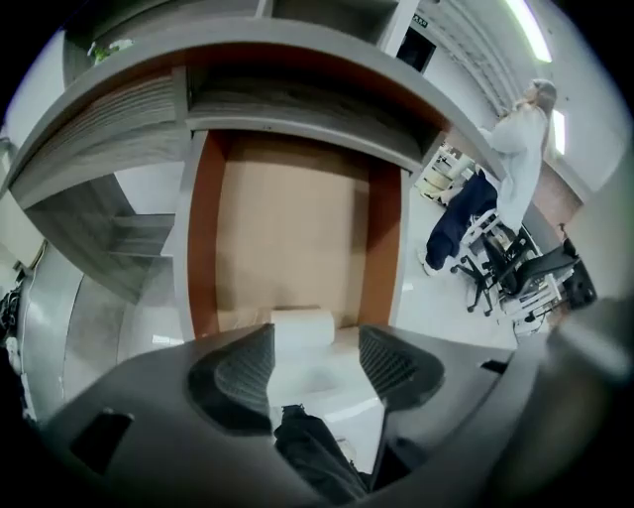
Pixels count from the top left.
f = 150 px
### Work out how far the pull-out drawer near (286, 237) is from the camera's viewpoint. In centimetres, please. Just the number.
15.2

### For this image, determine the depth of the point at (219, 218). In centimetres, please. Just the number.
13.6

### How far does the camera sit from the point at (410, 135)? In centimetres, please. Just the number.
10.5

### Check if the point at (365, 248) is closer to camera than the point at (431, 307). True or false?
true

### between the point at (357, 124) and the point at (369, 261) which is further from camera
point at (369, 261)

### Tell me the distance between the camera and the point at (264, 189). In centimetres, please. Just the number.
14.4

### Tell me the distance between the pull-out drawer near (286, 237) and the point at (431, 307). In centimetres, please. Just the number.
110.1

